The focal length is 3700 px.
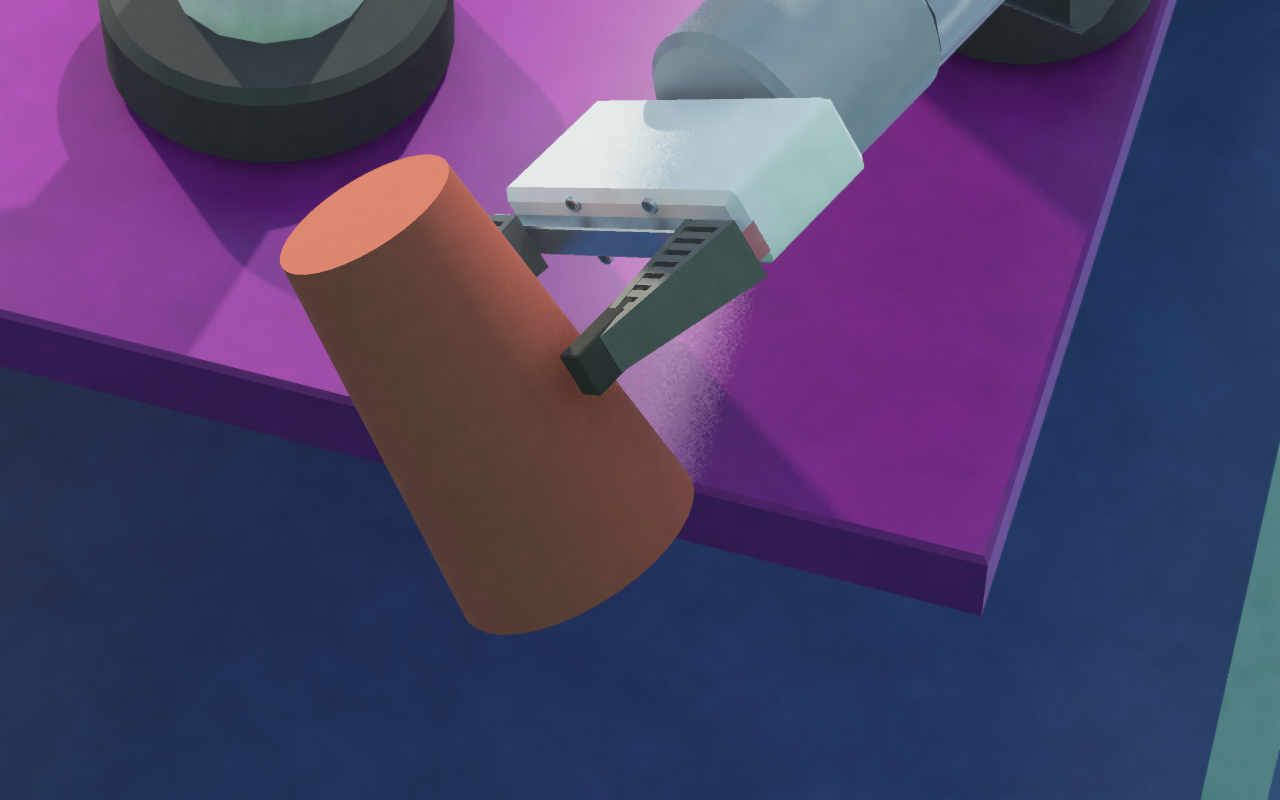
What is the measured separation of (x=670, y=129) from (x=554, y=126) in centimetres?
22.1

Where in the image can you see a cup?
(482, 401)

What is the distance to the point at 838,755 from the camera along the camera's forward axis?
1936mm

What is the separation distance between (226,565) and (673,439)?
0.890m

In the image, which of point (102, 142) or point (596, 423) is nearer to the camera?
point (596, 423)

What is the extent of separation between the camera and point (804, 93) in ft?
3.323

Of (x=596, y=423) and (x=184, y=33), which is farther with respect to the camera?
(x=184, y=33)

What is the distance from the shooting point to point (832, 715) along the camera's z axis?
1952mm

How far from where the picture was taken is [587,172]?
1.030 meters

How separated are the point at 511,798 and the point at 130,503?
28.8 centimetres

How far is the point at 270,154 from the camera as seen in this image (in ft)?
4.015

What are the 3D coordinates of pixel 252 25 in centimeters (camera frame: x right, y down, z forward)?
(-12.7, -12.3, 121.3)

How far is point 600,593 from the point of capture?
977 millimetres

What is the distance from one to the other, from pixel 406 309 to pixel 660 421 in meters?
0.230

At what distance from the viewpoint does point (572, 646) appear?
1980mm

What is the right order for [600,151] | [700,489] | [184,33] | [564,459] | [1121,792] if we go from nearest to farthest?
[564,459] → [600,151] → [700,489] → [184,33] → [1121,792]

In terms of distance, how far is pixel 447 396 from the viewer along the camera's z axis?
0.954 meters

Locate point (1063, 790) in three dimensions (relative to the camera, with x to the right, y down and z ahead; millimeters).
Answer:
(220, 203, 1923)
